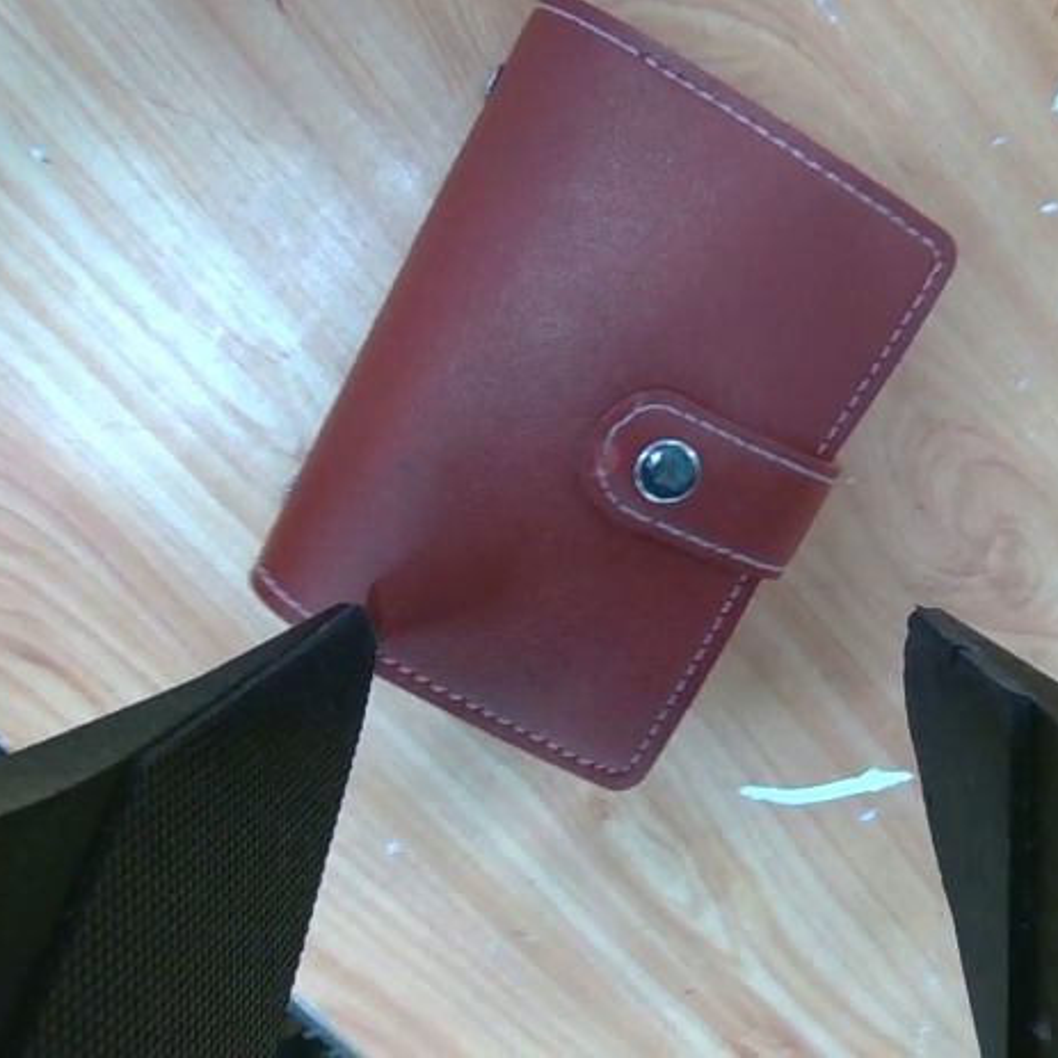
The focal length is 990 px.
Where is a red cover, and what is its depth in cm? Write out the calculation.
Position in the image: (668, 282)
Opposite edges: (431, 697), (759, 110)
Size in the image = sqrt((759 - 431)**2 + (697 - 110)**2) = 672 px
True size ~ 10.0 cm
Depth = focal length * true size / size in the image = 990 * 10.0 / 672 = 14.7 cm
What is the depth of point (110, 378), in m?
0.167
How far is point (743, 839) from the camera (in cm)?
19.6
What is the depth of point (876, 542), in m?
0.184
